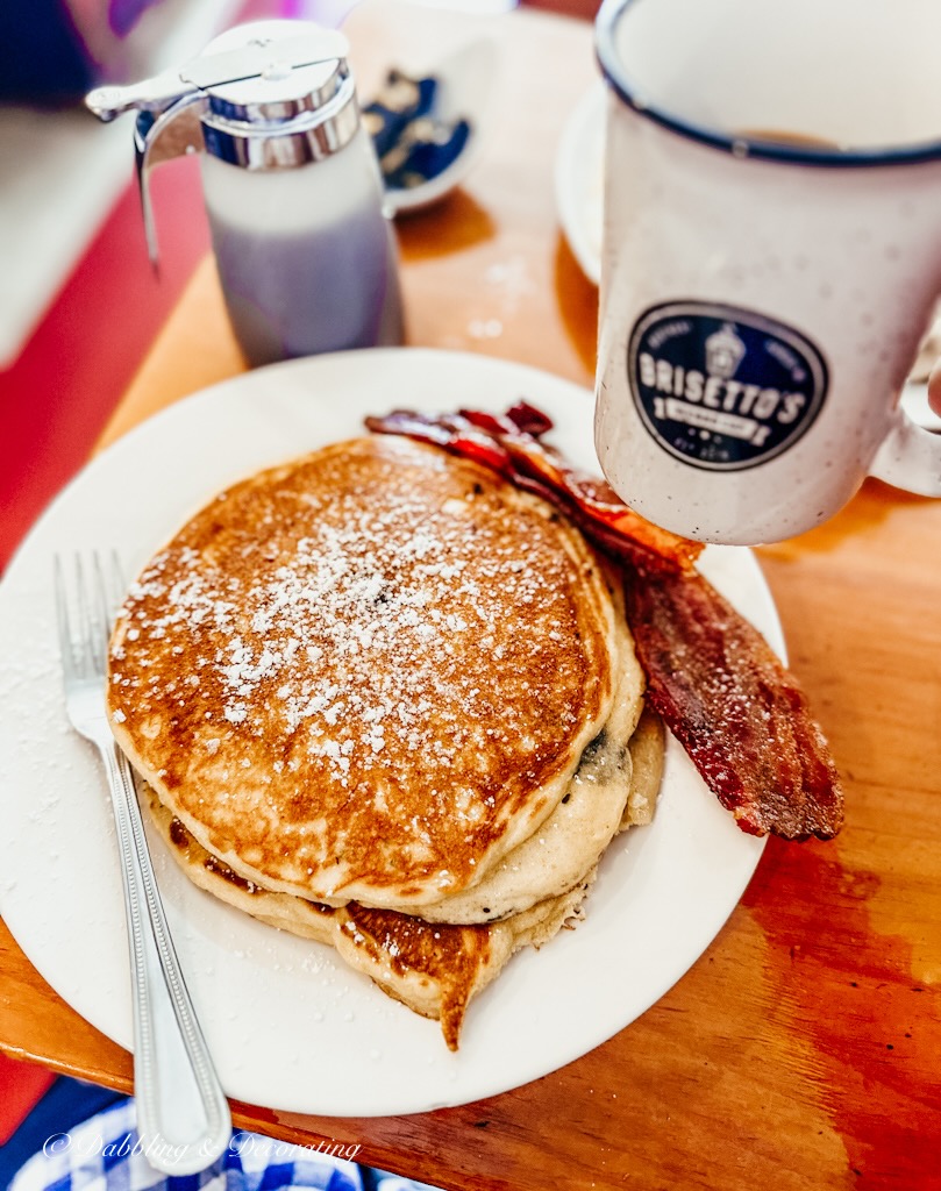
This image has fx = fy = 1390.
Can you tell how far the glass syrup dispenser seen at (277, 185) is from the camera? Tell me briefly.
Roughly 47.6 cm from the viewpoint.

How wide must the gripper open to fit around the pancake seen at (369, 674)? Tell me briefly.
Approximately 14.6 cm.

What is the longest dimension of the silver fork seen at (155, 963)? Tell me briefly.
About 17.7 cm.

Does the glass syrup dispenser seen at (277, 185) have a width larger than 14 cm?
no

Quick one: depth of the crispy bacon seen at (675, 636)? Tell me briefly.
The camera is 45.5 cm from the crispy bacon seen at (675, 636).

